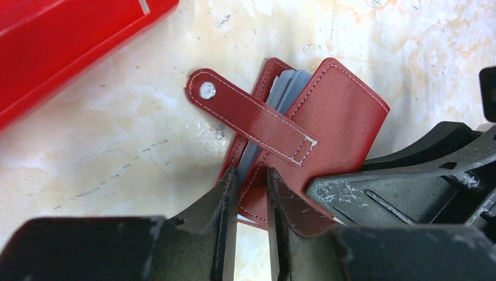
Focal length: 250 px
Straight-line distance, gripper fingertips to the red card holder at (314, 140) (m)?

Approximately 0.04 metres.

